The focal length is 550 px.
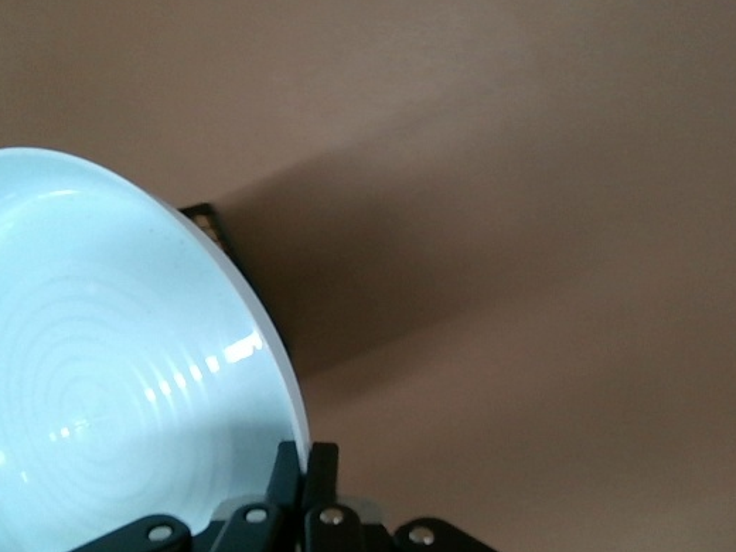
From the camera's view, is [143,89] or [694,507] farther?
[694,507]

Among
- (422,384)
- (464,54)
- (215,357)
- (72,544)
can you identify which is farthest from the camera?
(422,384)

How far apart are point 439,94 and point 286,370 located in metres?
0.354

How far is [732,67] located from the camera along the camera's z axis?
42.5 cm

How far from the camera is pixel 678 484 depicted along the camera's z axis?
1.676 ft

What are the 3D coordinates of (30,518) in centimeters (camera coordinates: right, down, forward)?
(-12.9, 9.3, 20.2)

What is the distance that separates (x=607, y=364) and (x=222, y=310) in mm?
416

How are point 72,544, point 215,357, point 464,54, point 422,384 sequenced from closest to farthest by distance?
point 215,357
point 72,544
point 464,54
point 422,384

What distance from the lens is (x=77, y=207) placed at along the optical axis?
0.173 metres

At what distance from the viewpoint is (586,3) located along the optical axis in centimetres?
42.2

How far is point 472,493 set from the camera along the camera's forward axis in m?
0.531

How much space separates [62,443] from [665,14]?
481mm

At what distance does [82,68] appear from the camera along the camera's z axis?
1.516 feet

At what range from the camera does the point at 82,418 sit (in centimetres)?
19.2

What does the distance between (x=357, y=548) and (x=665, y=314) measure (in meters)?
0.449

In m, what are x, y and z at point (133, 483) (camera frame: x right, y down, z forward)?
(-0.083, 0.074, 0.190)

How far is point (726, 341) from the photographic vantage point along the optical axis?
47.6cm

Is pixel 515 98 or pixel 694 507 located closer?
pixel 515 98

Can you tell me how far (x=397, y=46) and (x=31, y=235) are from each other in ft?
1.114

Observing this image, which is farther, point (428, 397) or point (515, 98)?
point (428, 397)

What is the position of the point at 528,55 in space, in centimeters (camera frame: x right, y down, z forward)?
(12.6, -17.3, 43.4)

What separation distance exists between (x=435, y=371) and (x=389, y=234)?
0.133m

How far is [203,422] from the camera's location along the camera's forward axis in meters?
0.179
